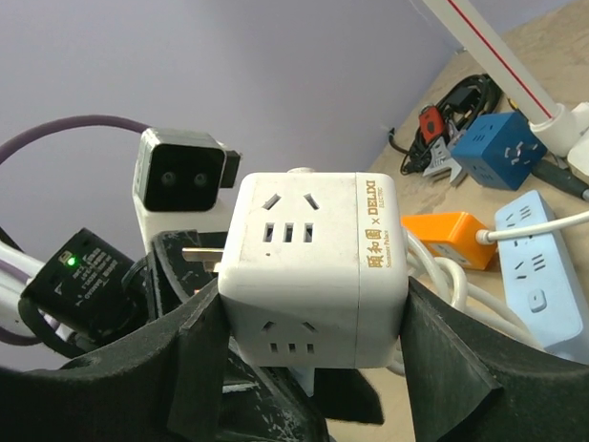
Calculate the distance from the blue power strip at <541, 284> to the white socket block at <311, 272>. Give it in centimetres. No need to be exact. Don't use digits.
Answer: twenty-three centimetres
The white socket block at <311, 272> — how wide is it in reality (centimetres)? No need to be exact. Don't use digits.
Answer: six centimetres
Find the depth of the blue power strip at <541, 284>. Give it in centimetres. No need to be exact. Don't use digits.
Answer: twenty-nine centimetres
